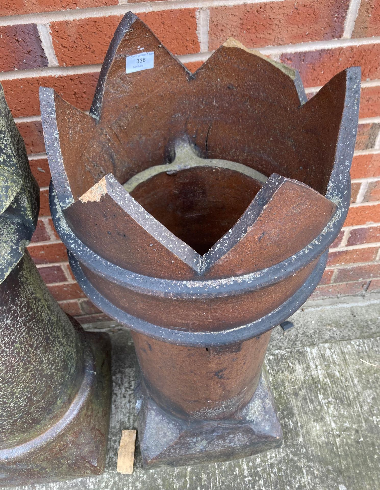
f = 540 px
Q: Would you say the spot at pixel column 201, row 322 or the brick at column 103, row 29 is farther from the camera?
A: The brick at column 103, row 29, it's more distant.
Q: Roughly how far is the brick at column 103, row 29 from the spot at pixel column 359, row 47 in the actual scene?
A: Around 0.420 m, point to point.
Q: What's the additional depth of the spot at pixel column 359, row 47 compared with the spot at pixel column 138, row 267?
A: The spot at pixel column 359, row 47 is 0.268 m farther back.
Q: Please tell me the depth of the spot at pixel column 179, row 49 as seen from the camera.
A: Close to 0.870 m.
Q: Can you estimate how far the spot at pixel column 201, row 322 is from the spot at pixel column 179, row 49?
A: About 0.460 m.
